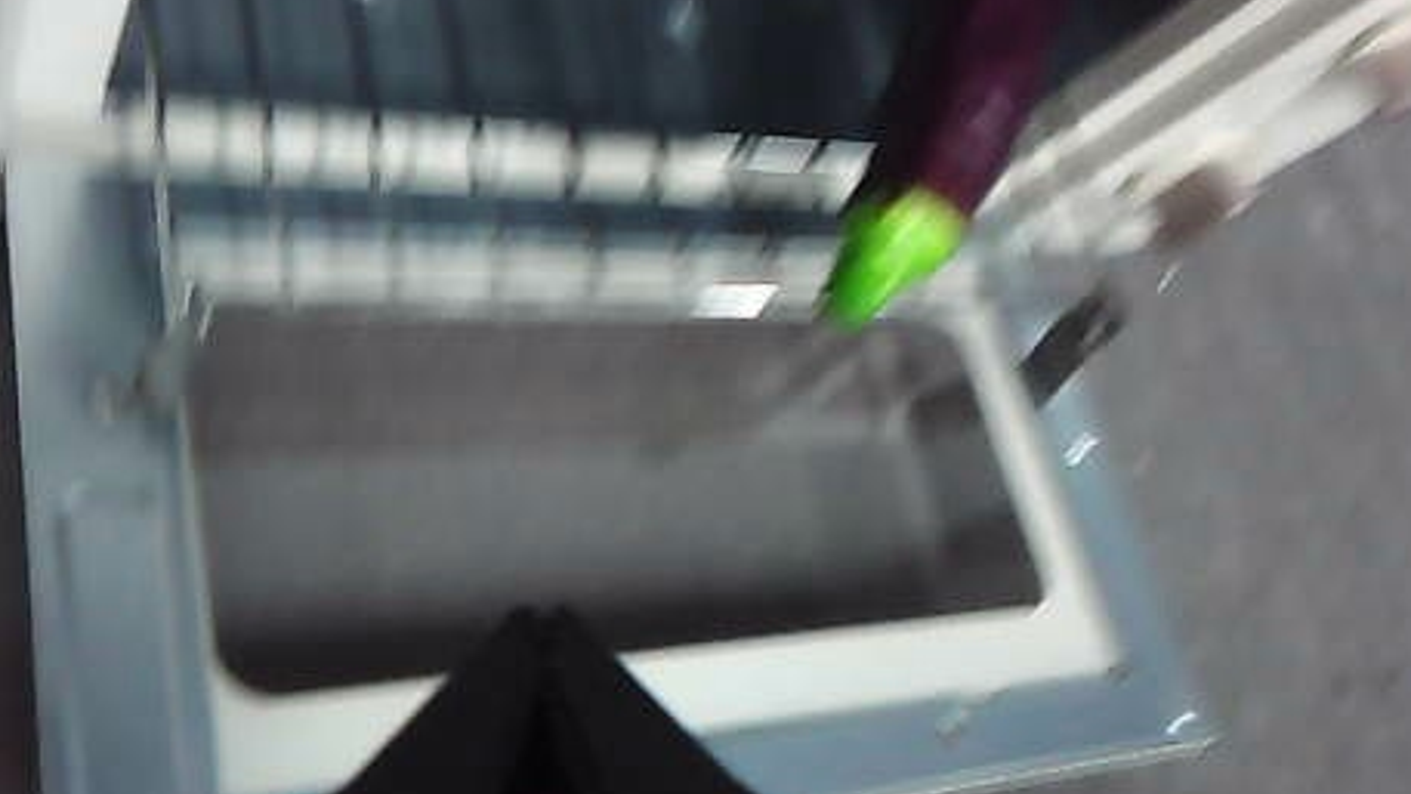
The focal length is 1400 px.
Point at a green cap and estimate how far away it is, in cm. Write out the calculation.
Location: (896, 239)
Edge pixels: (826, 293), (946, 201)
Size in pixels = √((946 − 826)² + (293 − 201)²) = 151 px
Real size ≈ 3.4 cm
Depth = focal length × real size ÷ size in pixels = 1400 × 3.4 ÷ 151 = 31.5 cm
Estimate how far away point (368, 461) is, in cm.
35.9
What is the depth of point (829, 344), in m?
0.435
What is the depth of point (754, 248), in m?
0.387
